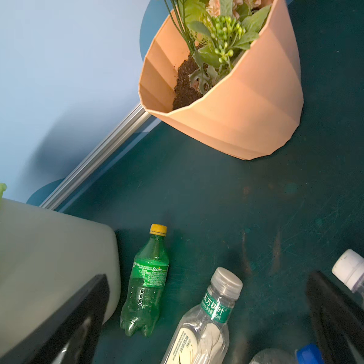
<question>In this picture, how far from the camera is the yellow cap seen at (158,230)?</question>
<answer>The range from the camera to the yellow cap seen at (158,230) is 373 millimeters.</answer>
<question>Say whether the yellow cap seen at (158,230) is left of the gripper.</question>
<answer>Yes.</answer>
<question>Before grasping the white cap seen at (352,269), does the gripper need to go left?</question>
<answer>No.</answer>
